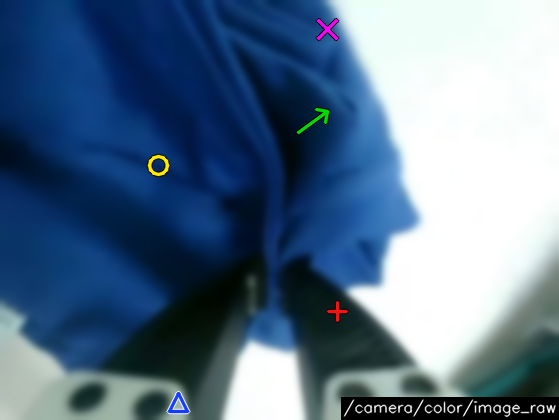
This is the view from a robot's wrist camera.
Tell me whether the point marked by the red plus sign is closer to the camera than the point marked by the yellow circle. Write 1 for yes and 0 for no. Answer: 1
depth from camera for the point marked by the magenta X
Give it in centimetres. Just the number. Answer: 11.1
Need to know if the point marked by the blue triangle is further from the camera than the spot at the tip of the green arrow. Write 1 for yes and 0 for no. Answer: 0
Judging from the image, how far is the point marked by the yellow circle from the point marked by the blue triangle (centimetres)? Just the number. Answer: 7.8
